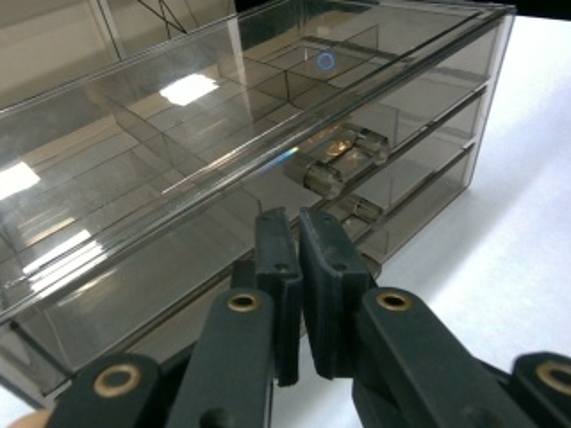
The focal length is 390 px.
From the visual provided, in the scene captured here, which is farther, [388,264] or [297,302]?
[388,264]

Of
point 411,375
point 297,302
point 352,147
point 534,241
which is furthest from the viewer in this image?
point 534,241

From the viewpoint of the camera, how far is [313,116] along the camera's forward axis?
13.1 cm

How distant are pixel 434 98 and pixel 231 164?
4.20 inches

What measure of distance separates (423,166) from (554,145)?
14.1 cm

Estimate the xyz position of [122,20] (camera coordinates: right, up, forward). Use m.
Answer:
(-0.644, 0.764, 1.482)

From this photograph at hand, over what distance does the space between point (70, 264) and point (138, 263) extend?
17 mm

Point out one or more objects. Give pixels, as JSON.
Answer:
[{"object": "clear top handle", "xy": [339, 156]}]

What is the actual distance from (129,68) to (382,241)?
6.11 inches

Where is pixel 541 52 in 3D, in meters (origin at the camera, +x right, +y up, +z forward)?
(0.235, 0.149, 0.368)

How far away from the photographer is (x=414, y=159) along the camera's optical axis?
0.603 ft

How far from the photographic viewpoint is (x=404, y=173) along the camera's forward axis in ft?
0.598

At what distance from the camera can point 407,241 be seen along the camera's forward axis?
0.722 ft

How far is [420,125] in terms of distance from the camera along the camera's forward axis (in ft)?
0.572

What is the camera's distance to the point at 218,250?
3.99 inches

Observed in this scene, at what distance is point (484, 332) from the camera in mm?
180

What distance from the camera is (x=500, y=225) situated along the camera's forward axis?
226 mm

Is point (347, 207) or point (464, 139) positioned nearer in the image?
point (347, 207)
